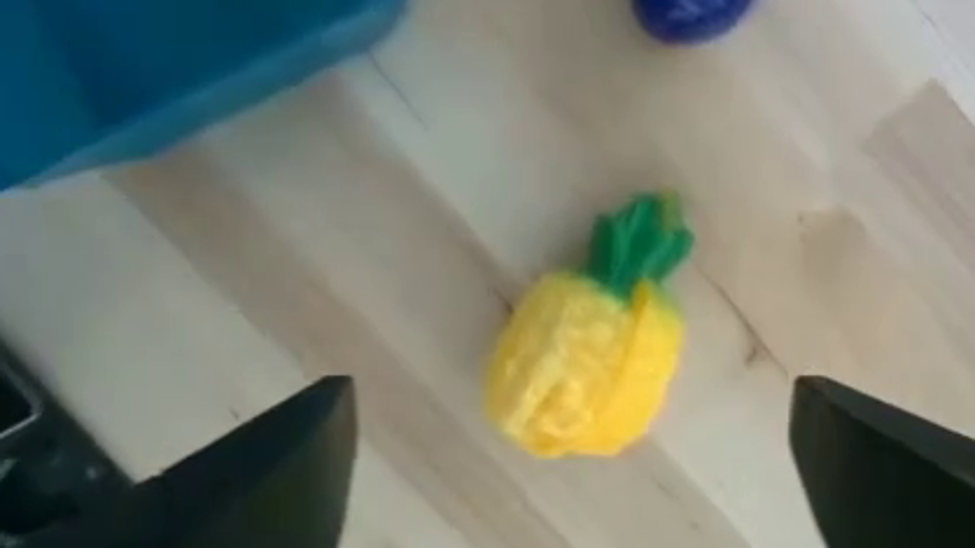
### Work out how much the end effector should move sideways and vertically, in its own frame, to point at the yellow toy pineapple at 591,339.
7 millimeters to the right / 29 millimeters down

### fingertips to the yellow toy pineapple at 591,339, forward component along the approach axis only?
~87 millimeters

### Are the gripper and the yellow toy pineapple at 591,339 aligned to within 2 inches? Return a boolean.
True

